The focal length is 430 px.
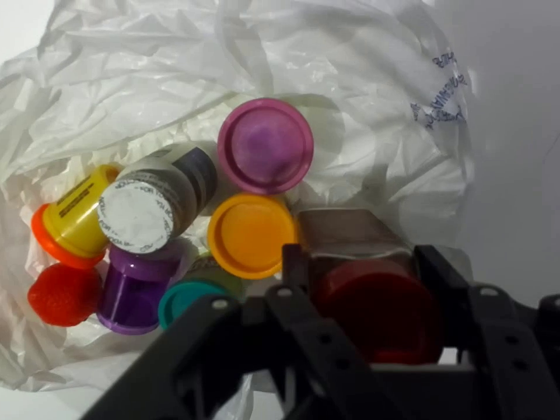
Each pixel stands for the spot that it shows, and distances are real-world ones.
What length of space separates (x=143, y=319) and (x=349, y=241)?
180 millimetres

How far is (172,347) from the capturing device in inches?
3.92

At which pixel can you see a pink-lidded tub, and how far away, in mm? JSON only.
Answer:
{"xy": [265, 146], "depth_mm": 226}

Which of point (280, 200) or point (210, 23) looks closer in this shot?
point (210, 23)

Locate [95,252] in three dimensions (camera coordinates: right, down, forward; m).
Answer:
(-0.118, 0.027, 0.275)

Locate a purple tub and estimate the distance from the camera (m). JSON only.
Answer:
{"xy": [132, 300], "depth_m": 0.282}

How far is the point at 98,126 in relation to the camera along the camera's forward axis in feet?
0.860

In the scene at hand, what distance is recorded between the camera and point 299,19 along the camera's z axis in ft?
0.712

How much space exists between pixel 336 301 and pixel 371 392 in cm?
5.4

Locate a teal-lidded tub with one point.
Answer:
(191, 297)

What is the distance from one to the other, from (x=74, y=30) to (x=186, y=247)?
0.479 feet

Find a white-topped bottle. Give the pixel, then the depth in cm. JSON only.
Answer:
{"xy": [158, 198], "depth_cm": 20.6}

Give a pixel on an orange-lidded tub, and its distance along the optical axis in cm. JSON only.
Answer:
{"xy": [252, 235], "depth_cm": 24.3}

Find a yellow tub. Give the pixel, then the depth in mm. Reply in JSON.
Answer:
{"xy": [81, 205], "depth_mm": 260}

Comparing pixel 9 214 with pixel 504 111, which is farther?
pixel 9 214

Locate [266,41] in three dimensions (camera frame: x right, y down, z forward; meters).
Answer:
(-0.007, -0.088, 0.225)

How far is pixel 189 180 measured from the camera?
0.232 m

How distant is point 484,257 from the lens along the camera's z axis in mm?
290

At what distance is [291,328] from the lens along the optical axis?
0.101 meters

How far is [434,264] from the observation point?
147 mm

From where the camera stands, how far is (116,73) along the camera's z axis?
23.9 cm

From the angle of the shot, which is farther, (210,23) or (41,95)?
(41,95)

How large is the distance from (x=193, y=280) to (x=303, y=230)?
99 millimetres
